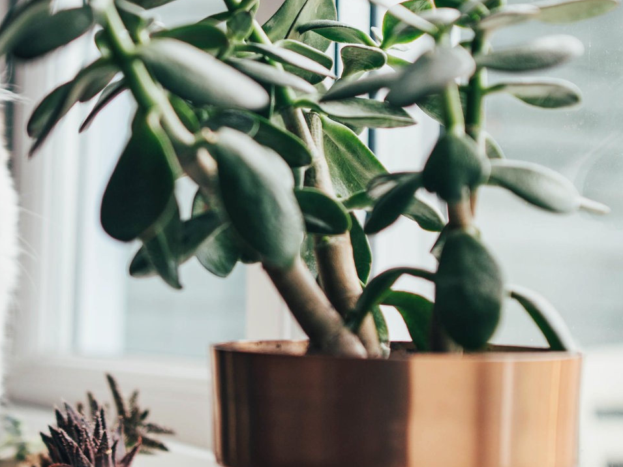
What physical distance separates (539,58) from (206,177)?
161 millimetres

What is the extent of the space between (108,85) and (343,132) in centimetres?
14

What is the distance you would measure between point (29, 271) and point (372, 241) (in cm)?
73

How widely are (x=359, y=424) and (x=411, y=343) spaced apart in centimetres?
15

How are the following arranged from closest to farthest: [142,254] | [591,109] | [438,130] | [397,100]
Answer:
[397,100]
[142,254]
[591,109]
[438,130]

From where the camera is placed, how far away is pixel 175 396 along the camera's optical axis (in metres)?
1.13

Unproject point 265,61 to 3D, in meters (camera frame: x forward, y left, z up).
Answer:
(0.58, 0.03, 0.10)

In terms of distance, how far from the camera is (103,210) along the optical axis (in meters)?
0.49

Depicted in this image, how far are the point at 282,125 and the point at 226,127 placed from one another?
0.05 m

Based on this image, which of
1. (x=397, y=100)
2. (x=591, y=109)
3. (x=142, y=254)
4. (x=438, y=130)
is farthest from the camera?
(x=438, y=130)

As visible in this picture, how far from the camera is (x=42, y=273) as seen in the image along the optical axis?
1.43 meters

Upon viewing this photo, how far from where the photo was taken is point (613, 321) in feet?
2.57

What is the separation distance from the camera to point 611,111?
0.76 meters

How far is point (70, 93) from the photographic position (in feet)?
1.60

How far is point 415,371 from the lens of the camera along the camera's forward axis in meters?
0.46

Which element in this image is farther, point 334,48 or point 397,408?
point 334,48

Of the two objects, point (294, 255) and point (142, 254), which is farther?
point (142, 254)

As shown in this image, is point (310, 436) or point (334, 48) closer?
point (310, 436)

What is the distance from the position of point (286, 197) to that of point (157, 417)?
0.74 meters

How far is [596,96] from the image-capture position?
771mm

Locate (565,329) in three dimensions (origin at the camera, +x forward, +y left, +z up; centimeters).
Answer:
(52, -12, -5)

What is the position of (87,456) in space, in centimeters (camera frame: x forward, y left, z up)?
(76, 16, -16)

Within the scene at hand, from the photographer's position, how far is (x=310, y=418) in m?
0.47
